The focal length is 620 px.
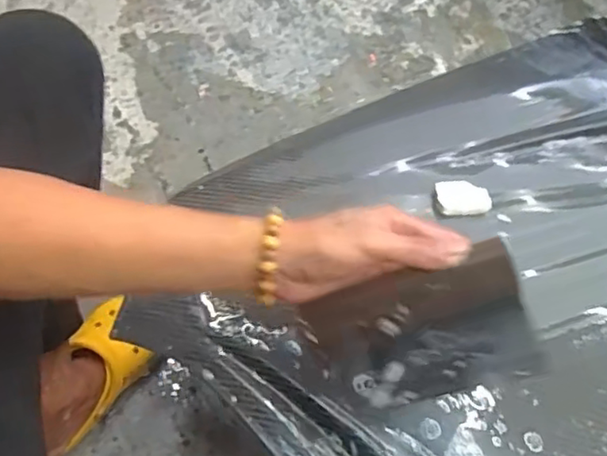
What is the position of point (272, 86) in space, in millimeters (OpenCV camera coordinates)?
(-52, -237, 1043)

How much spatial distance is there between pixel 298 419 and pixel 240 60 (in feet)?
2.317

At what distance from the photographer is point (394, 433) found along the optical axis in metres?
0.520

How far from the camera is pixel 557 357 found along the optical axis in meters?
0.559

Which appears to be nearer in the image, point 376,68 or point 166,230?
point 166,230

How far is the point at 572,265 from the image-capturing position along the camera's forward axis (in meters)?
0.602

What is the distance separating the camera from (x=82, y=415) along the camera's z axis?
0.726 meters

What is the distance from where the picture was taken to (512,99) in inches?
27.45

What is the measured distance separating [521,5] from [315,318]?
959mm

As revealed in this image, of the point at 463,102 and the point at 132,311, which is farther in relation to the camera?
the point at 463,102

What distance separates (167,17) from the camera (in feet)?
3.554

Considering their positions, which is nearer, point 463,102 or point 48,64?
point 48,64

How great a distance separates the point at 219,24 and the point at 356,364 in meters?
0.758

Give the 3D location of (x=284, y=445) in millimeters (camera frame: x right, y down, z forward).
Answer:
(-16, 180, 519)

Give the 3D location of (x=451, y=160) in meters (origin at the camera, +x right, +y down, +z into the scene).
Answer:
(0.149, -0.068, 0.638)

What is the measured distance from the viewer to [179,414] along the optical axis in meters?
0.807

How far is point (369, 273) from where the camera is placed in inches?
17.56

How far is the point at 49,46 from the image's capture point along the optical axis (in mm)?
534

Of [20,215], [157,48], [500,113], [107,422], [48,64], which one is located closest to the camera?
[20,215]

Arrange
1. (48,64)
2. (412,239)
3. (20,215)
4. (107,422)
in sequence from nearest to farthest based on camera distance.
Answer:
(20,215) → (412,239) → (48,64) → (107,422)

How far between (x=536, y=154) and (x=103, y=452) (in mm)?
626

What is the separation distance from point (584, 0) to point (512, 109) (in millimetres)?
691

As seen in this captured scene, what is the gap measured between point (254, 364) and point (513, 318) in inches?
8.72
